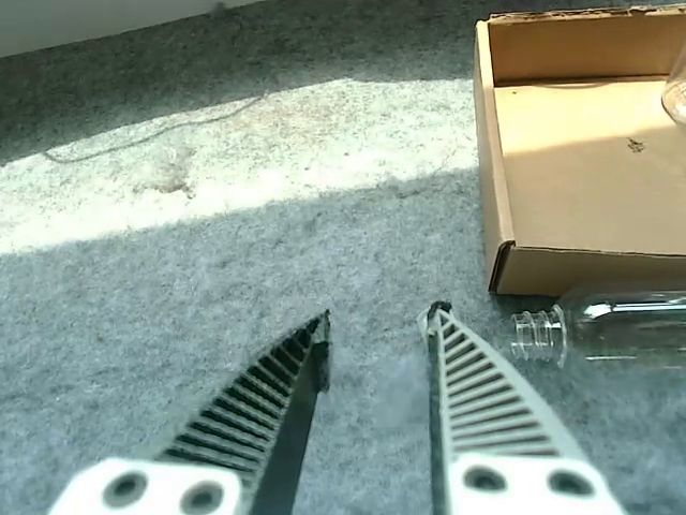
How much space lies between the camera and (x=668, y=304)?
18.1cm

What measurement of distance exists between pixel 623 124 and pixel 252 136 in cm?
21.3

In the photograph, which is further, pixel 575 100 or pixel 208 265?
pixel 575 100

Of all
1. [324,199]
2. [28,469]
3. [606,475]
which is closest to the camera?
[606,475]

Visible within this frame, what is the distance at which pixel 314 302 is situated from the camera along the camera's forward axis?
235mm

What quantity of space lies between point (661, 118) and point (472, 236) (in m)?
0.129

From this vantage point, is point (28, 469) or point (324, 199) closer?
point (28, 469)

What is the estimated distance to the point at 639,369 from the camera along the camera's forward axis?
0.198 m

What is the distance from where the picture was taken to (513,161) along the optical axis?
262 mm

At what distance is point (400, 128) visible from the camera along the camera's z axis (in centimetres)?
28.9

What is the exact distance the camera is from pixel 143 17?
37.8 cm

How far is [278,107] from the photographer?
313 millimetres

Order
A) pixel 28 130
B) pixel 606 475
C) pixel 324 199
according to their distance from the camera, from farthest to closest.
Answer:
pixel 28 130, pixel 324 199, pixel 606 475

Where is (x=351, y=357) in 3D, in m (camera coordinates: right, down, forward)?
(0.004, 0.046, 0.217)

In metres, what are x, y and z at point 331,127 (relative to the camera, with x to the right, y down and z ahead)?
(-0.007, -0.079, 0.297)

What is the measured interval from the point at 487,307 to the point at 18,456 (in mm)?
220

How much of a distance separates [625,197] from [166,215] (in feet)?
0.799

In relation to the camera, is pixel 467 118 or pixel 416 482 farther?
pixel 467 118

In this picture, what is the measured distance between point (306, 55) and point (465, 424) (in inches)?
12.06

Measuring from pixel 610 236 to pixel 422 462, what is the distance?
0.452 ft

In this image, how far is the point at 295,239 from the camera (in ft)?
0.839

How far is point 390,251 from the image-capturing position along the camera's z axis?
0.244 metres

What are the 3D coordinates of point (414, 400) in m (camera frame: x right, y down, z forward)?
(0.030, 0.061, 0.204)
